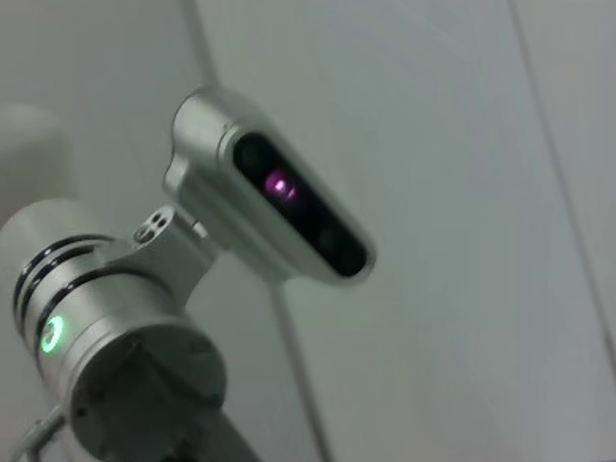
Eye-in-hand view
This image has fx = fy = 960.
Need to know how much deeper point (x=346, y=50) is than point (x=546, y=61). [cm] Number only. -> 27.9
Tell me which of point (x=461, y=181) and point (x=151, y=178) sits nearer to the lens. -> point (x=461, y=181)
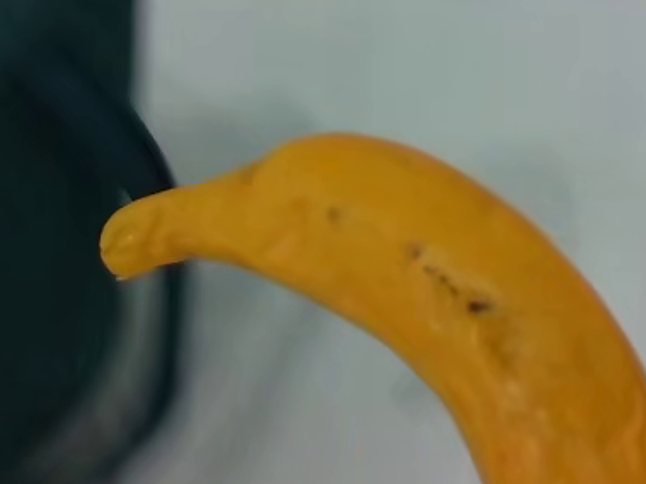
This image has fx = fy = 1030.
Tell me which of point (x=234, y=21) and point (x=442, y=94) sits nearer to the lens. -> point (x=442, y=94)
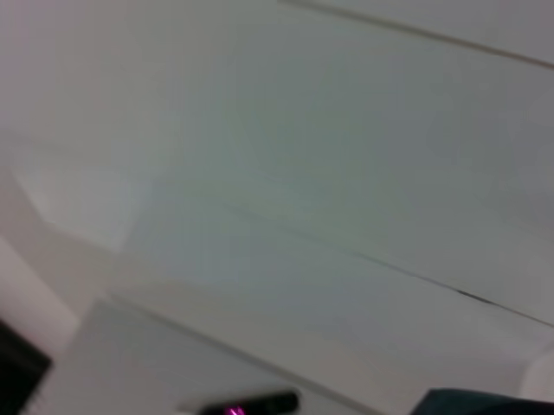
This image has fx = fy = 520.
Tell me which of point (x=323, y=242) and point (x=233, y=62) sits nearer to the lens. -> point (x=233, y=62)
